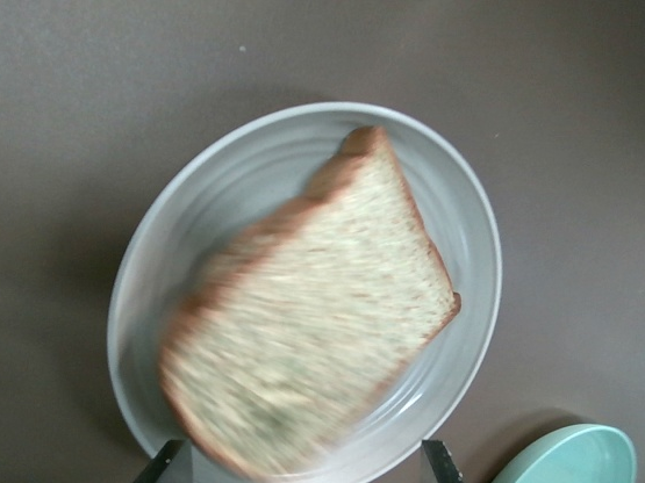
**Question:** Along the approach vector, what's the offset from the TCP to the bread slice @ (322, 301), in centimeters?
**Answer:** approximately 2.5 centimeters

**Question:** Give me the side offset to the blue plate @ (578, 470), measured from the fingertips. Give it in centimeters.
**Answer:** 23.5 centimeters right

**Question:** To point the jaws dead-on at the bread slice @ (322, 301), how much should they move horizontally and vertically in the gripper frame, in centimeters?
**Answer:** 0.5 centimeters right; 5.3 centimeters up

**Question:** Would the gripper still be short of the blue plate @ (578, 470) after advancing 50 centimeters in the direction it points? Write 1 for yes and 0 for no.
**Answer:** 0

